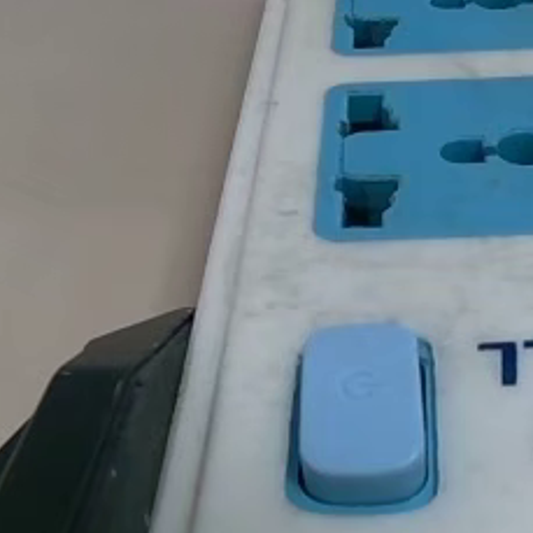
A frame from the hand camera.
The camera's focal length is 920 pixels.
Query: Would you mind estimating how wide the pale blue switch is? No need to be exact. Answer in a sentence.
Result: It's about 10 millimetres across.
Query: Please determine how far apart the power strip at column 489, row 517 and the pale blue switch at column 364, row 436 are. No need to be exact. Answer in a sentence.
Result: They're about 12 millimetres apart.
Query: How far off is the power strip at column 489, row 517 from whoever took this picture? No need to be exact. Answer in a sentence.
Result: It's roughly 73 millimetres from the lens.
